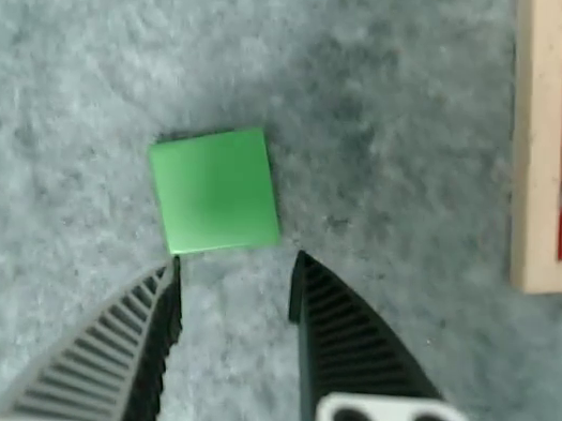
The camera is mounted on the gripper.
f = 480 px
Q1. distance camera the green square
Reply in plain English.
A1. It's 5.7in away.

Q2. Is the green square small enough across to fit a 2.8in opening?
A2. Yep.

